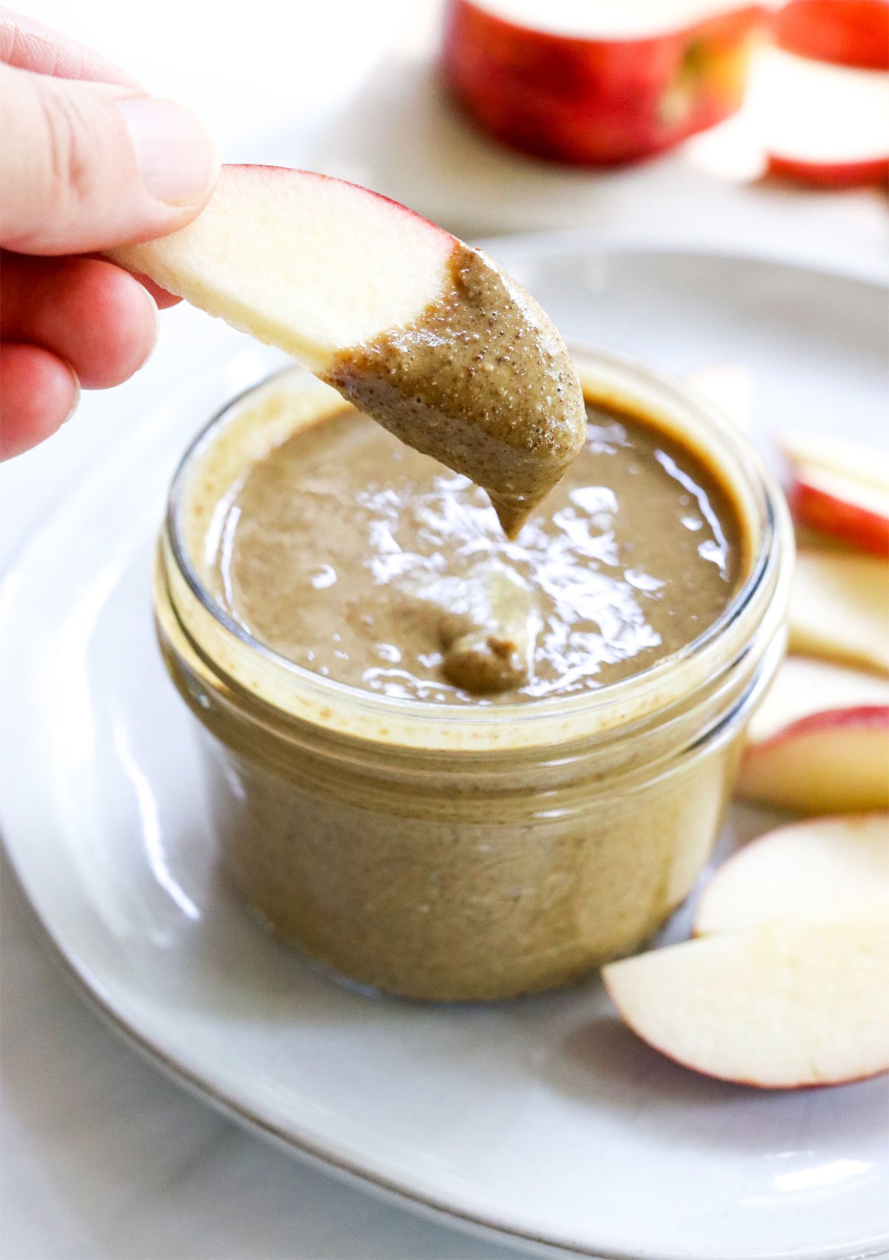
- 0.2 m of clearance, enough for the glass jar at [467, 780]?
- yes
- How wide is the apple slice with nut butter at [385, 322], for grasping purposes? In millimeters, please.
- About 22 mm across.
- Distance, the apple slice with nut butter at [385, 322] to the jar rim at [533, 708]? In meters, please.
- Roughly 0.050 m in a straight line.
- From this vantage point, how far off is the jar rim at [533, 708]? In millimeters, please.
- Depth: 246 mm.
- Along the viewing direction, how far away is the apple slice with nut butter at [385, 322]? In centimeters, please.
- About 24.1 cm from the camera.
